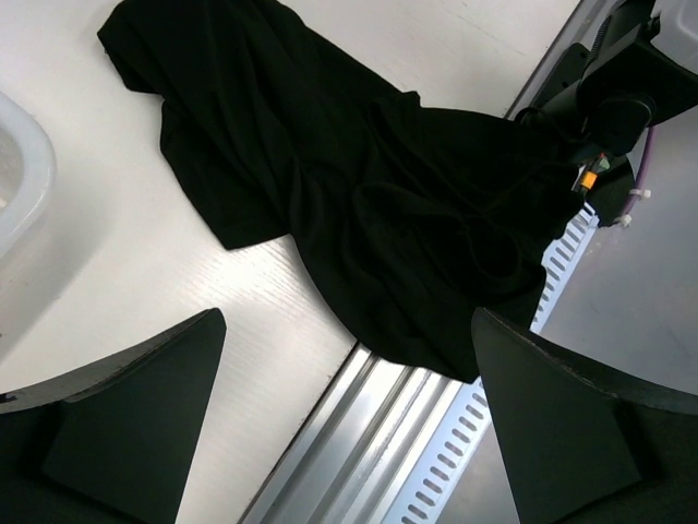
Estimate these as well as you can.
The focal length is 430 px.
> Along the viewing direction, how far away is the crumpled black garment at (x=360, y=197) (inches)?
12.1 in
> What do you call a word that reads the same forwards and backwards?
A word that reads the same in both directions is called a palindrome.
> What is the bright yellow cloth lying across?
The cloth is black, not yellow; it lies across a white surface and a metal rail.
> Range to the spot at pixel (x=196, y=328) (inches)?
4.9 in
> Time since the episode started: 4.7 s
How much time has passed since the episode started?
4.7 s
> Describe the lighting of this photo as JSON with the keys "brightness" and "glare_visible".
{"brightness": "bright", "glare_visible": true}
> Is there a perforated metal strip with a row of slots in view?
Yes, there is.
